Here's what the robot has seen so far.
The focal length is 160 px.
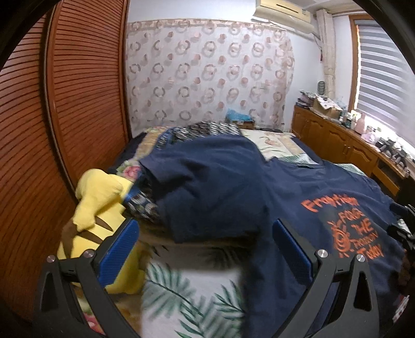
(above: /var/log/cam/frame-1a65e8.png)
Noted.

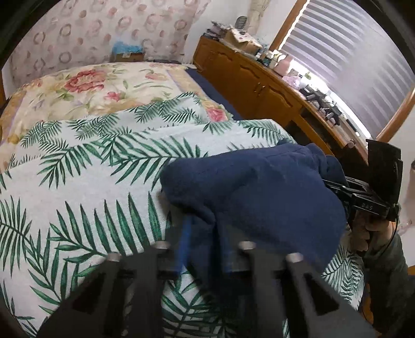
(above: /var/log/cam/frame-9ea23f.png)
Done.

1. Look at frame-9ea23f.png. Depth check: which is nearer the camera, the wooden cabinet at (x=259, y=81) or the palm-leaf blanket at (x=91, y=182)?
palm-leaf blanket
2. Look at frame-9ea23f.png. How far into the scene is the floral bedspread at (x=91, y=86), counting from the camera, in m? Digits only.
0.59
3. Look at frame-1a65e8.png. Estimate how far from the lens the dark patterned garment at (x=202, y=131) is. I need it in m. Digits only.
0.35
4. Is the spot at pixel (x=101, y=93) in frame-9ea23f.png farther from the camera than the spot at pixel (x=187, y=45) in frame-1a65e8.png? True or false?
False
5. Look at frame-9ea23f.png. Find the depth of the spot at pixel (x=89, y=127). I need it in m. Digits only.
0.38
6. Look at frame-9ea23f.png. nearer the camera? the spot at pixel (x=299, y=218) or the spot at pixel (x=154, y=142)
spot at pixel (x=299, y=218)
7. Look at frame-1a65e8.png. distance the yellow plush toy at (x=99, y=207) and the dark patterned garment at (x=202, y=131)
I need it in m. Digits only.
0.33
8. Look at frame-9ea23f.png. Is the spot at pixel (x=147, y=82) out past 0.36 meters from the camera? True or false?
True
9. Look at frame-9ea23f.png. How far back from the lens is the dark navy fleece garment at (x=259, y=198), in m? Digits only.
0.14
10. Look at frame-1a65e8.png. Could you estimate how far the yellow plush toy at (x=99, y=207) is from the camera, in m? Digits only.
0.34
